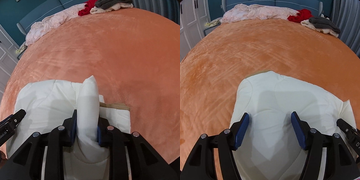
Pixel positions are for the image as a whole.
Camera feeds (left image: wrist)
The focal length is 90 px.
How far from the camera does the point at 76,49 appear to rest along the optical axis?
316 mm

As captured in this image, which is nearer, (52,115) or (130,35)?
(52,115)

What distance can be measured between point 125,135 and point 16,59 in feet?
7.239

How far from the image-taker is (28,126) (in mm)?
115

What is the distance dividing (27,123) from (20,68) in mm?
682

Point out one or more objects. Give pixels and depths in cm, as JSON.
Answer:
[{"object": "tan lining strip", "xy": [113, 106], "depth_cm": 11.5}]

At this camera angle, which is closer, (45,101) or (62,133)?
(62,133)

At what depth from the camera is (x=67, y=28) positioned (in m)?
0.592

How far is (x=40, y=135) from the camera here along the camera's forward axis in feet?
0.203

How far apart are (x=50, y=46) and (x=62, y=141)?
588 millimetres

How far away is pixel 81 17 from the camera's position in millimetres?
721

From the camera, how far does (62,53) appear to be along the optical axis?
0.341 metres

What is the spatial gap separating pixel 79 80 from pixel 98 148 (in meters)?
0.174

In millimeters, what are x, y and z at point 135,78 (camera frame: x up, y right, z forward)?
(26, 101, 168)

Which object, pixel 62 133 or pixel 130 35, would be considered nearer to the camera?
pixel 62 133

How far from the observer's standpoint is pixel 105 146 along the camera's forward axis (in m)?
0.068

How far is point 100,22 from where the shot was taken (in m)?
0.436

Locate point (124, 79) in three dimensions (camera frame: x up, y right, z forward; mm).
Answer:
(23, 76, 176)
